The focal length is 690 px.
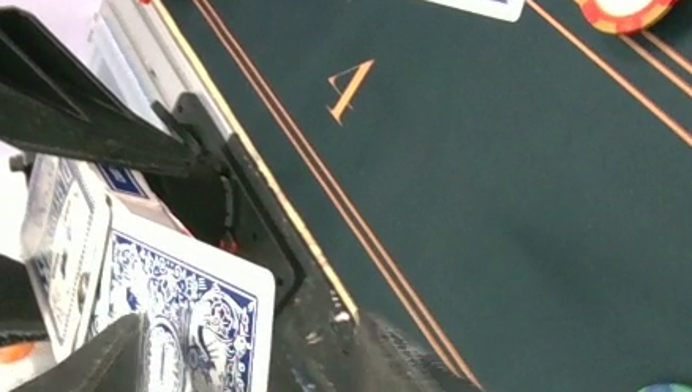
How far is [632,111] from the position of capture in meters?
0.301

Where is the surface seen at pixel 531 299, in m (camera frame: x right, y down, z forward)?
(0.085, 0.049, 0.333)

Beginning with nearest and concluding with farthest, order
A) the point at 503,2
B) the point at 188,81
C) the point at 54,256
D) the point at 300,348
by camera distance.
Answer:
1. the point at 54,256
2. the point at 503,2
3. the point at 300,348
4. the point at 188,81

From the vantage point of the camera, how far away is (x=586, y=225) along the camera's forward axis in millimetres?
314

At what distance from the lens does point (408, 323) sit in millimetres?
386

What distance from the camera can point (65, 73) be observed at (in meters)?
0.215

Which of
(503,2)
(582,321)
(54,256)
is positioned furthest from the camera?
(503,2)

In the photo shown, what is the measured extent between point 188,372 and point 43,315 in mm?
107

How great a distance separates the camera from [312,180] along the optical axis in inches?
17.58

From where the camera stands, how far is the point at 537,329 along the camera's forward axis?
330 mm

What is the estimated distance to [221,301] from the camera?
135 millimetres

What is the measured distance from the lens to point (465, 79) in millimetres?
361

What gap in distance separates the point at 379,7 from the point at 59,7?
39.0cm

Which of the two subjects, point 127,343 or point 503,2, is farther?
point 503,2

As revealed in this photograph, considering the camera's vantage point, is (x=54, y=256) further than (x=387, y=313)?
No

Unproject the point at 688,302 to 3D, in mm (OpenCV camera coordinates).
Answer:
(132, 42, 284)

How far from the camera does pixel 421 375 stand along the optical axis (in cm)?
10.4

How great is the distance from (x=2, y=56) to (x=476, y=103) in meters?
0.230

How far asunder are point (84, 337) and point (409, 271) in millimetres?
225

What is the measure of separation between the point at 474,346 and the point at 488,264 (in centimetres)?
4.3

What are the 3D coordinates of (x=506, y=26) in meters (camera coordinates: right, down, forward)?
(0.074, -0.080, 0.345)

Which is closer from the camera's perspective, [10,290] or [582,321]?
[10,290]

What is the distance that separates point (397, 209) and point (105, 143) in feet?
0.714
